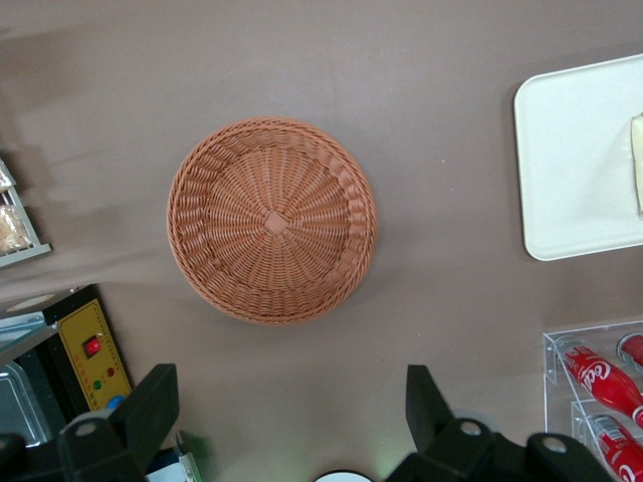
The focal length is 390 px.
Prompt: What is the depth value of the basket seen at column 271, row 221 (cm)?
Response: 58.8 cm

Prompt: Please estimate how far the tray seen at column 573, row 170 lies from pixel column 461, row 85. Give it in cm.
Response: 20.2 cm

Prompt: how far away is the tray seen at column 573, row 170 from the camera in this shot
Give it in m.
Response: 0.554 m

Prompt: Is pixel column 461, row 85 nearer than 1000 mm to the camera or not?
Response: yep

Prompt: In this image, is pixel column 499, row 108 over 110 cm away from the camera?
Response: nope

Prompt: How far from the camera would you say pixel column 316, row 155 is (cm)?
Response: 55.0 cm

